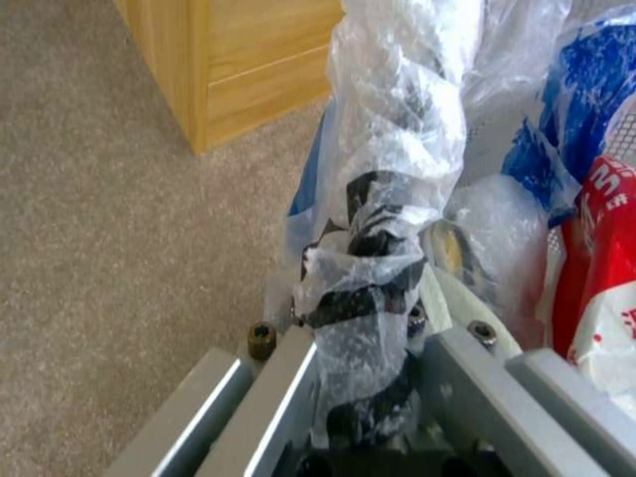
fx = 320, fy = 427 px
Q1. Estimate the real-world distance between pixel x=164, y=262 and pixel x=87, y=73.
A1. They're about 0.261 m apart.

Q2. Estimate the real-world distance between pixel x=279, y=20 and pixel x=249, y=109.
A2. They're about 0.104 m apart.

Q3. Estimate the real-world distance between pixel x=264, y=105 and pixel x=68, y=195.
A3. They're about 0.269 m apart.

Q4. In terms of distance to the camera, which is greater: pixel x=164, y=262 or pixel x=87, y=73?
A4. Pixel x=87, y=73, it's more distant.

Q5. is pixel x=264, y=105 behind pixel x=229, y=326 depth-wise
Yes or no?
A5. Yes.

